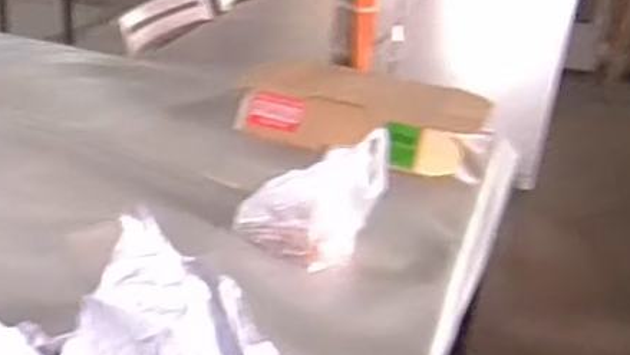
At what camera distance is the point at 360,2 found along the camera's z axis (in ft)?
4.246

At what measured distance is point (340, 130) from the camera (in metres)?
1.139

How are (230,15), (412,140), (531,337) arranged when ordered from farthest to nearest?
(230,15) > (531,337) > (412,140)

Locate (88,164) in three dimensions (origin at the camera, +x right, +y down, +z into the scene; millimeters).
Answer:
(-317, -18, 1149)

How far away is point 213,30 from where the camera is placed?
2.019 metres

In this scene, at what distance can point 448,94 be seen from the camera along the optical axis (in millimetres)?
1198

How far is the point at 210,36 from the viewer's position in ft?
6.575

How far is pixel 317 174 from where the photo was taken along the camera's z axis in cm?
84.7

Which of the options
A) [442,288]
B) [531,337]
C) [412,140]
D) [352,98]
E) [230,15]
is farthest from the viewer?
[230,15]

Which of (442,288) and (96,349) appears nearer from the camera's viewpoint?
(96,349)

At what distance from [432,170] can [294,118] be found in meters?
0.204

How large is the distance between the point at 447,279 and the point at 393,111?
0.360m

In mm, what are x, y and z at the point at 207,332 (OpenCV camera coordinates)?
(-76, 109, 572)

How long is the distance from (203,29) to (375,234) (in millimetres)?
1185

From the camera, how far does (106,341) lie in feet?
1.924

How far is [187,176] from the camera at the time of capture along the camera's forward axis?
1.134 m

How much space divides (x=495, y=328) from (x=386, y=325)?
1.223m

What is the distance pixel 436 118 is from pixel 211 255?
436 mm

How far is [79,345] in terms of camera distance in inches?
23.04

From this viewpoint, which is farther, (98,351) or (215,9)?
(215,9)

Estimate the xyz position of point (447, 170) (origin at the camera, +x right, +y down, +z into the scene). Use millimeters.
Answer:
(174, -10, 1075)

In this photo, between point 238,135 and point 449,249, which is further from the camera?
point 238,135

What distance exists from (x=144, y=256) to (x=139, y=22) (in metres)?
1.274
